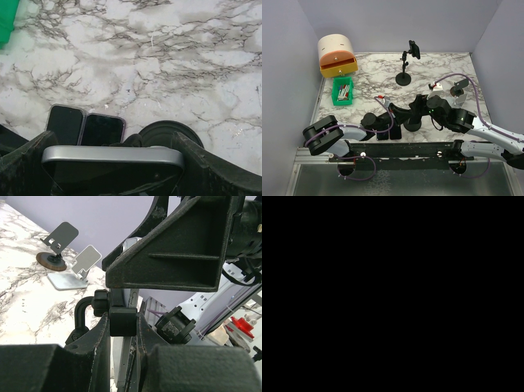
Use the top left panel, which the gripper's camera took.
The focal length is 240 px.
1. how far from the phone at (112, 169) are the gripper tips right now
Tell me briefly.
My estimate: 0.039 m.
